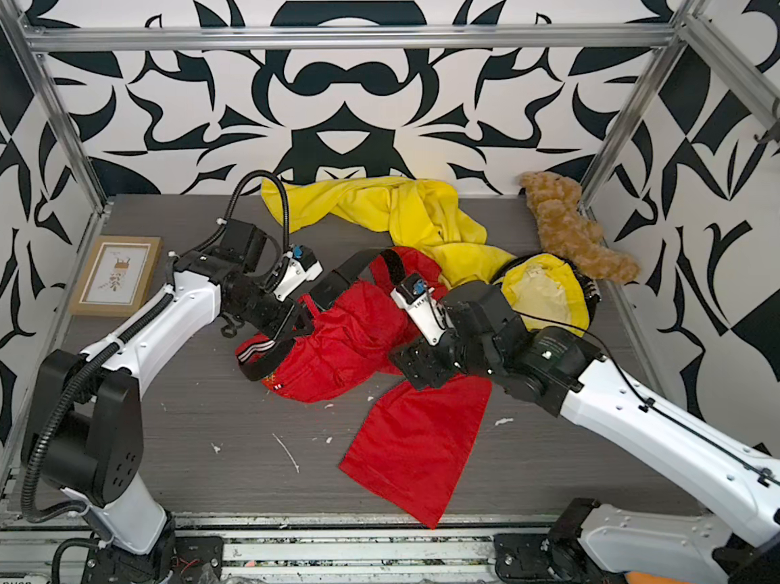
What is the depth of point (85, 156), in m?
1.164
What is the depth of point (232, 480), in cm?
84.8
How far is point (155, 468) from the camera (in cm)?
85.4
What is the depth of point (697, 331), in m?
0.910
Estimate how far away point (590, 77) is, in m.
1.031
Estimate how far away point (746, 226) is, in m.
0.803
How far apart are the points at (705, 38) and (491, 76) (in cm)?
34.8
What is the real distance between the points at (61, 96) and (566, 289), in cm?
110.2
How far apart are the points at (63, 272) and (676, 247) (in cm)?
125.4
